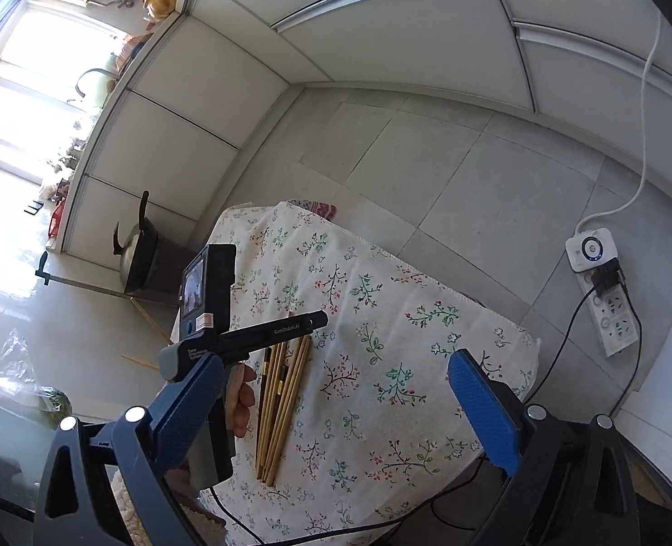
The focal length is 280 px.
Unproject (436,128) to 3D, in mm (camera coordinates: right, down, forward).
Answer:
(264, -379, 631)

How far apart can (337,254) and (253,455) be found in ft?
1.105

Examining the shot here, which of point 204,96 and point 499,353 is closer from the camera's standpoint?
point 499,353

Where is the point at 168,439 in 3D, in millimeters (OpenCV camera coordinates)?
(-50, 50, 62)

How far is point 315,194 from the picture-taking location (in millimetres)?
866

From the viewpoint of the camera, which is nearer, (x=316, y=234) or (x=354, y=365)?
(x=354, y=365)

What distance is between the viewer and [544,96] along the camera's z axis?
0.319 metres

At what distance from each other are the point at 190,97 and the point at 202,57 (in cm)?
19.2

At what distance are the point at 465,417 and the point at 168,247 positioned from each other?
1.181m

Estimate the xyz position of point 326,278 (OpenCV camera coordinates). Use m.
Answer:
(-0.012, 0.007, 0.357)

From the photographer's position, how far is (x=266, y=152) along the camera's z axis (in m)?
1.201

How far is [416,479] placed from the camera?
20.7 cm

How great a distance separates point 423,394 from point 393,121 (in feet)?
2.507

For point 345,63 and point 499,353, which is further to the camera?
point 345,63

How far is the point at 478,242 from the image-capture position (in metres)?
0.500

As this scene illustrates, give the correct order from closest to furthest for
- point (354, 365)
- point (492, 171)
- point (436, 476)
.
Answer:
point (436, 476)
point (354, 365)
point (492, 171)

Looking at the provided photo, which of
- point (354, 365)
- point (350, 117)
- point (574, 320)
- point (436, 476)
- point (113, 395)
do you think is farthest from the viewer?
point (350, 117)

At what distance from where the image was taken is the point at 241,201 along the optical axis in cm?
120.4

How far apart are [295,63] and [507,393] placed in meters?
1.174

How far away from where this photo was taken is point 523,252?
436 millimetres

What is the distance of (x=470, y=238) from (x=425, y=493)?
0.462m

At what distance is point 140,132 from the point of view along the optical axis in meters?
0.857

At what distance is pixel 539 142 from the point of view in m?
0.443
